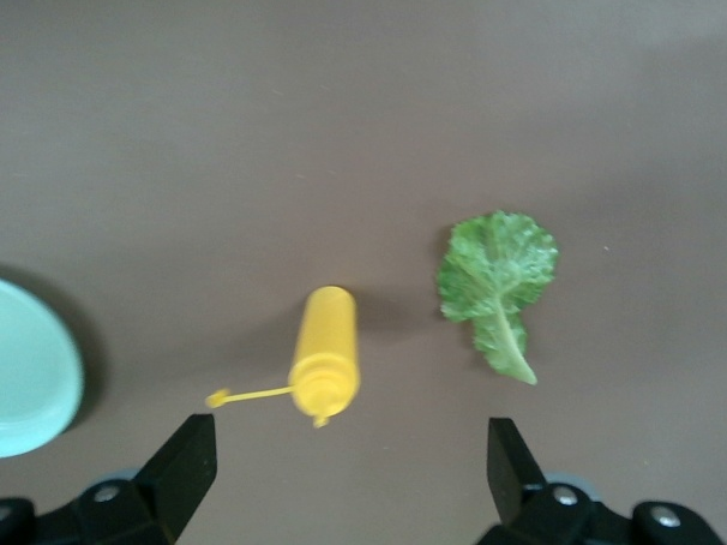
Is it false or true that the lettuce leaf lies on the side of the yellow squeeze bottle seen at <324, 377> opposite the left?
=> True
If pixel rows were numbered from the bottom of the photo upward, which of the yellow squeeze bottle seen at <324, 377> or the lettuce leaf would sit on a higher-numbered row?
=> The lettuce leaf
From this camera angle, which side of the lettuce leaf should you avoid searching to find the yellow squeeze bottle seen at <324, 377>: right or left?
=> Right
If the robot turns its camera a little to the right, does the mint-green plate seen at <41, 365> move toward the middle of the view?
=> No
